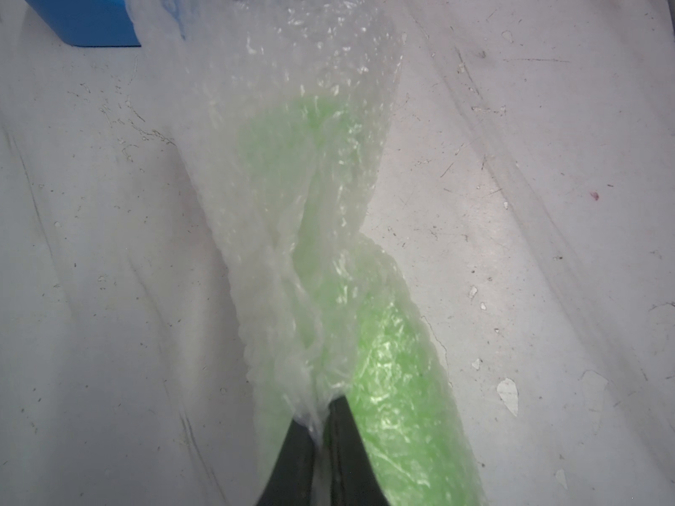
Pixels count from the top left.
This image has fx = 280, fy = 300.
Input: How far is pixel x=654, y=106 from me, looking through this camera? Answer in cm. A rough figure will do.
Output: ~19 centimeters
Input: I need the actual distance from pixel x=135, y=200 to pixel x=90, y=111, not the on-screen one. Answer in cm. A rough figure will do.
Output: ~8 centimeters
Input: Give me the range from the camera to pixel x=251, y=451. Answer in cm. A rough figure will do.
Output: ~17 centimeters
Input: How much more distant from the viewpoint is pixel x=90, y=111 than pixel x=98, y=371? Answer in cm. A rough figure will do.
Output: ~3 centimeters
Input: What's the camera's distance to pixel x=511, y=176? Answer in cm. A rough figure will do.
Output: ~19 centimeters
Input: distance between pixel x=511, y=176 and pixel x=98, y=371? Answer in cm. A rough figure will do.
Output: ~29 centimeters
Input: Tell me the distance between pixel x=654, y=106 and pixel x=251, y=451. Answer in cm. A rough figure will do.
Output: ~33 centimeters
